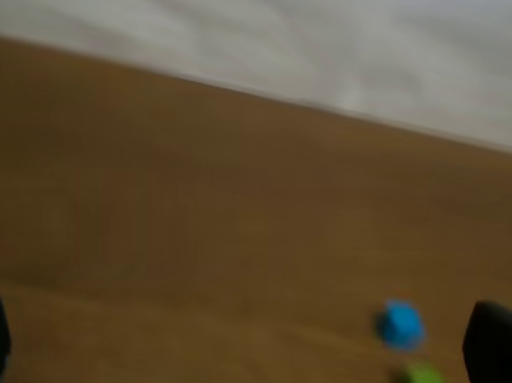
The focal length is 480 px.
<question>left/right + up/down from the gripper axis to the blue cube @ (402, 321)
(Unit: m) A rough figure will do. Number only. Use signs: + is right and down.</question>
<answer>0.14, 0.25</answer>
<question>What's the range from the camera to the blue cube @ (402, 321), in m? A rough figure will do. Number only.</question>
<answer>0.42</answer>
